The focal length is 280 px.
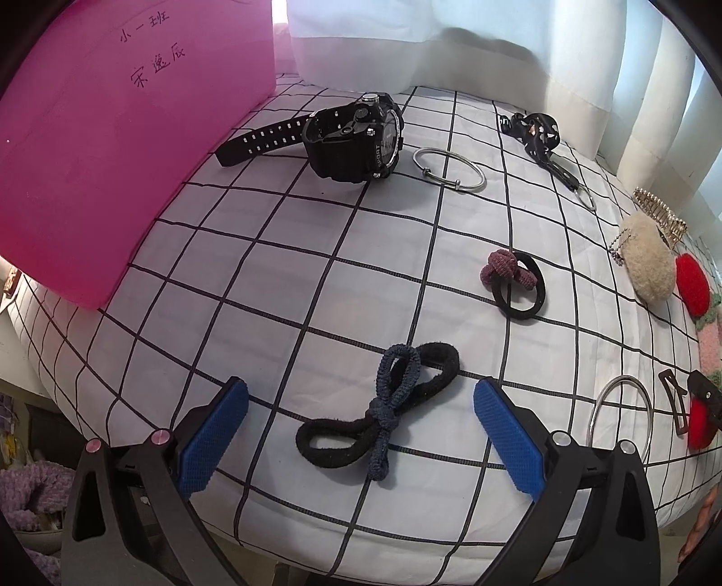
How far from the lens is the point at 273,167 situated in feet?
0.574

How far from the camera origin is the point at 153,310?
127mm

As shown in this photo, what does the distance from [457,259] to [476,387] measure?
6.8 cm

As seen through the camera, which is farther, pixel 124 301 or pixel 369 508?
pixel 124 301

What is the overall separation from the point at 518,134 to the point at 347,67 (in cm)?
18.7

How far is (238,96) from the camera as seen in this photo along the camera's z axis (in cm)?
18.2

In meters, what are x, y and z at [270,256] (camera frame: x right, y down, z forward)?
(-0.049, -0.024, 0.141)

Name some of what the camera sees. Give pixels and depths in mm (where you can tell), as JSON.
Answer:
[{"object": "pink plastic box", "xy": [113, 144]}, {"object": "silver bangle", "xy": [449, 169]}, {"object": "mauve knot", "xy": [502, 263], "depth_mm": 122}, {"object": "black sport watch", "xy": [357, 135], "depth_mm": 126}, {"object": "ring", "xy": [587, 198]}, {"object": "checked cloth", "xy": [271, 271], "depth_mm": 137}]

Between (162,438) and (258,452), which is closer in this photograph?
(162,438)

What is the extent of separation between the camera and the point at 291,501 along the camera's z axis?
0.090 metres

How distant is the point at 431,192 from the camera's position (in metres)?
0.162

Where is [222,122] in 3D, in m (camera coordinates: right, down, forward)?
(-0.120, -0.155, 0.181)

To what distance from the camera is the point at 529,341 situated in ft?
0.395

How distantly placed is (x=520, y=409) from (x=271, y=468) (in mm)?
100

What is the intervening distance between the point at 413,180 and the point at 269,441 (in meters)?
0.169

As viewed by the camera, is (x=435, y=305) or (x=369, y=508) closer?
(x=369, y=508)

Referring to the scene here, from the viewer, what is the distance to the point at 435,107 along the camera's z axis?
219 mm

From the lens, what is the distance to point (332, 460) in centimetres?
9.1
